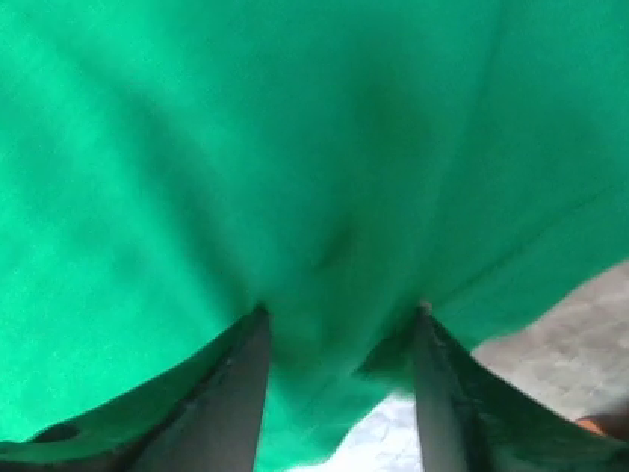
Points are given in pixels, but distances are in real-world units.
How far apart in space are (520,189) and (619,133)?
0.074 ft

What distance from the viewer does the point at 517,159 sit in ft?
0.400

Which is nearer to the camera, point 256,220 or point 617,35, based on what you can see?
point 617,35

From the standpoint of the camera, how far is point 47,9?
99 millimetres

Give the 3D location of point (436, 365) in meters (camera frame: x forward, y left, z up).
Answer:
(0.107, -0.022, -0.024)

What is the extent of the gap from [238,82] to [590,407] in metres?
0.167

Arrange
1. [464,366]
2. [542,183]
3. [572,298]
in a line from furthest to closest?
1. [572,298]
2. [542,183]
3. [464,366]

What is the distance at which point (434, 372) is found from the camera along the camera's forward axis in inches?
4.18

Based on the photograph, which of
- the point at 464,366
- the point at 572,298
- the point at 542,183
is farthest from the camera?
the point at 572,298

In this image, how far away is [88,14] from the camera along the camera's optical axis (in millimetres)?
99

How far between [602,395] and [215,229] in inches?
5.78

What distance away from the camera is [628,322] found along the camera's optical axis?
16.9 centimetres

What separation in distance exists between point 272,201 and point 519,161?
53 mm

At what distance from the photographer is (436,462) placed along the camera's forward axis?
0.339ft

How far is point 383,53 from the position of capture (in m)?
0.108

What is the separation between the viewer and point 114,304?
0.475 ft

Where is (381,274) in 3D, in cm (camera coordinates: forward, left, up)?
(13.8, -1.6, -0.9)

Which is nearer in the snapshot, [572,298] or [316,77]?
[316,77]

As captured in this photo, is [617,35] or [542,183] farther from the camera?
[542,183]

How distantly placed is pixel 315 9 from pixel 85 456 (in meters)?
0.077

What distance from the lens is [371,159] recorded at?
0.398 ft

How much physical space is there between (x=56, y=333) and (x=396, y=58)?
105mm

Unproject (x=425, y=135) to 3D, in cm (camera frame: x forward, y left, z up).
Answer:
(11.8, -2.2, 2.0)
